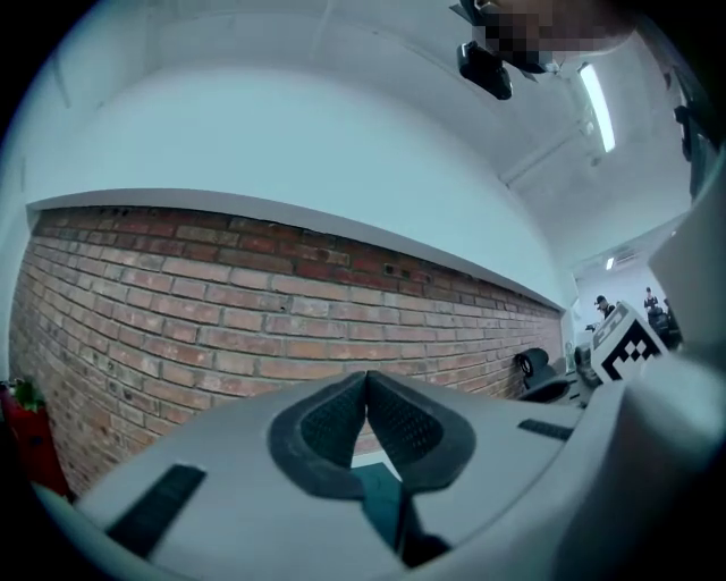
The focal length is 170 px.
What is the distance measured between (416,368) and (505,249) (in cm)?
89.3

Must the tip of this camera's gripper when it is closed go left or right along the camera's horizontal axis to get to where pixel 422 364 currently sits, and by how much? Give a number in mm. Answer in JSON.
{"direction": "right", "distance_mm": 199}

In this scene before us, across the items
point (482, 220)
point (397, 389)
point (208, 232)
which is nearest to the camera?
point (397, 389)

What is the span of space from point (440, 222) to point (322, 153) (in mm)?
489

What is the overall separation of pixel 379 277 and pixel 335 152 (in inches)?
18.26

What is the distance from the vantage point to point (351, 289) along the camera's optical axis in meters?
0.534

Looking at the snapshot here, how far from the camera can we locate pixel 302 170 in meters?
0.418

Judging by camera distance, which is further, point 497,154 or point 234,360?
point 497,154

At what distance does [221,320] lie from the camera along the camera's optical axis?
36.8 centimetres

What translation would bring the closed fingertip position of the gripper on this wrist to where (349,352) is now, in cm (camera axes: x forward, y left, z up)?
(37.0, 4.9, -13.0)

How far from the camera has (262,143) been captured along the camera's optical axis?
390 millimetres

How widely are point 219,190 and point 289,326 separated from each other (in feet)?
1.305

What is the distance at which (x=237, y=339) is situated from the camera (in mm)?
373

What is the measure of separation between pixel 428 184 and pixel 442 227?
0.235m

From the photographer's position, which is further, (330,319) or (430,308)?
(430,308)

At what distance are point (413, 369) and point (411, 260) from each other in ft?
1.346

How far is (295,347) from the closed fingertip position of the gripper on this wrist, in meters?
0.384

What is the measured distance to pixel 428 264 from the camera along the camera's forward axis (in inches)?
27.57

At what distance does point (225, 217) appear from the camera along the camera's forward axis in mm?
428

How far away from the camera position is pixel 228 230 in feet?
1.396

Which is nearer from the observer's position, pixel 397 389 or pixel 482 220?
pixel 397 389

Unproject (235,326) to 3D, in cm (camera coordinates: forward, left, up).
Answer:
(38.0, 33.5, -9.6)

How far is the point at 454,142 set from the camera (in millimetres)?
1121

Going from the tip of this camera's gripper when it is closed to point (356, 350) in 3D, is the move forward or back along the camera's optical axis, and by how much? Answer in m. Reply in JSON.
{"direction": "forward", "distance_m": 0.379}

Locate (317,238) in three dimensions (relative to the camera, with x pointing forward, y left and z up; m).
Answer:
(0.533, 0.153, 0.164)

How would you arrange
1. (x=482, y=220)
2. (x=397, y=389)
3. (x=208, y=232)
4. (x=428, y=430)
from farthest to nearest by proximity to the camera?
(x=482, y=220) → (x=208, y=232) → (x=397, y=389) → (x=428, y=430)

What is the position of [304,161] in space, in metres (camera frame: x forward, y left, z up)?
(0.430, 0.179, 0.385)
